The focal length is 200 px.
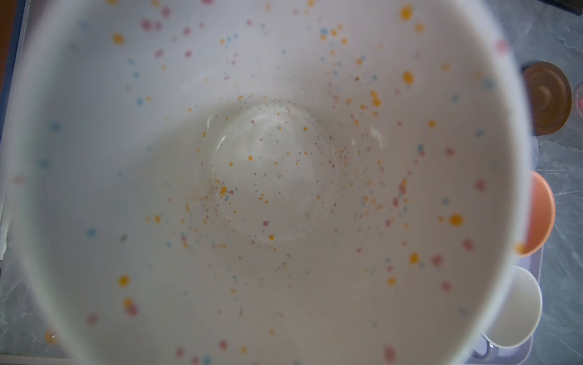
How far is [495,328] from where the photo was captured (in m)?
0.244

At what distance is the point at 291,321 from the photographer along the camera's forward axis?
0.231ft

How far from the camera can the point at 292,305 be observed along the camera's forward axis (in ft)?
0.255

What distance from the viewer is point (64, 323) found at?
38mm

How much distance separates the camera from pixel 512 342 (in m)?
0.232

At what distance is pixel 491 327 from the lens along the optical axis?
24.7cm

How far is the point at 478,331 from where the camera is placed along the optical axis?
0.053 meters
